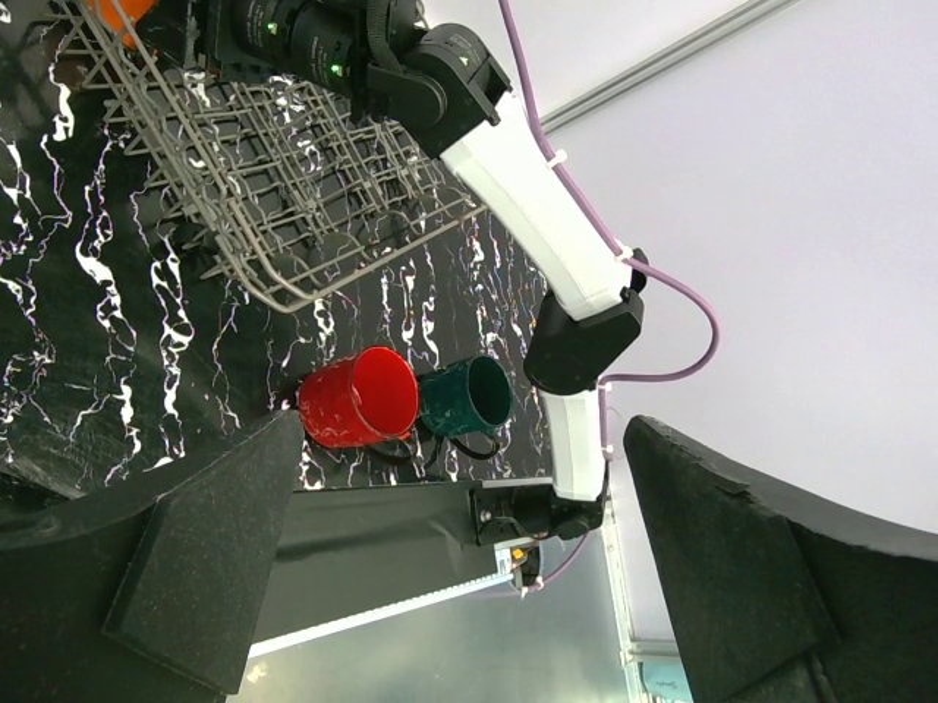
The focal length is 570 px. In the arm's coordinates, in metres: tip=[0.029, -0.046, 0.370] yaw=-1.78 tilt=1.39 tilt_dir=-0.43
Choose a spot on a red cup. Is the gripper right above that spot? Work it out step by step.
Red cup: at (343, 416)
Spot straight below the gripper: (19, 531)
Gap right in the image ≈ 0.200 m
Gap up in the image ≈ 0.119 m
Image right, in the arm's axes = (cos(yaw), sin(yaw)) = (cos(-1.78), sin(-1.78)) = (-0.208, -0.978)
Image up, in the arm's axes = (-sin(yaw), cos(yaw)) = (0.978, -0.208)
Move = gap right × image right + gap up × image up = 0.200 × (-0.208, -0.978) + 0.119 × (0.978, -0.208) = (0.075, -0.220) m
Target = tip + move = (0.029, -0.046) + (0.075, -0.220) = (0.104, -0.266) m
Length of the move = √(0.075² + (-0.220)²) = 0.232 m
Lined up (within 0.02 m)? 0.232 ≥ 0.02, so no
